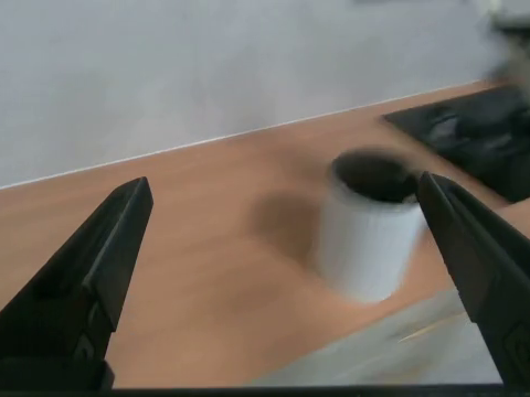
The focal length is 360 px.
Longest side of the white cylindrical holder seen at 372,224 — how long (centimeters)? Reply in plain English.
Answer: Lengthwise, the white cylindrical holder seen at 372,224 comes in at around 23.5 cm.
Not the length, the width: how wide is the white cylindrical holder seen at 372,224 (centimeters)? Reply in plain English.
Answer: The white cylindrical holder seen at 372,224 measures 13.8 cm across.
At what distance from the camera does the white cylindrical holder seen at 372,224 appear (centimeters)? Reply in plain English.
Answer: The range from the camera to the white cylindrical holder seen at 372,224 is 47.3 cm.
